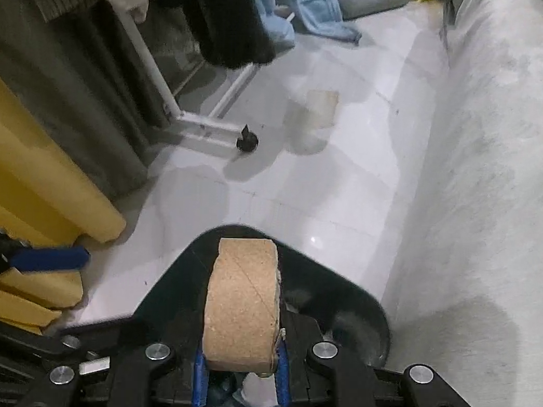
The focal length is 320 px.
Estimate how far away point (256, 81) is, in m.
0.87
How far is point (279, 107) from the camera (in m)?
0.79
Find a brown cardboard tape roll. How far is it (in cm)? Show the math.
Pixel: (242, 304)
Endpoints: (205, 304), (280, 309)
Span in the image = sqrt((280 - 205)^2 + (309 - 304)^2) = 75 px
Actual span: about 2.1 cm
Depth = focal length * actual span / span in the image = 320 * 2.1 / 75 = 9.0 cm
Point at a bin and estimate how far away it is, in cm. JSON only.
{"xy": [348, 294], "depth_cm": 27.2}
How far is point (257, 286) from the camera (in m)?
0.09
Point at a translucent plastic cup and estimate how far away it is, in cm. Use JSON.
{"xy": [317, 112], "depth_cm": 75.6}
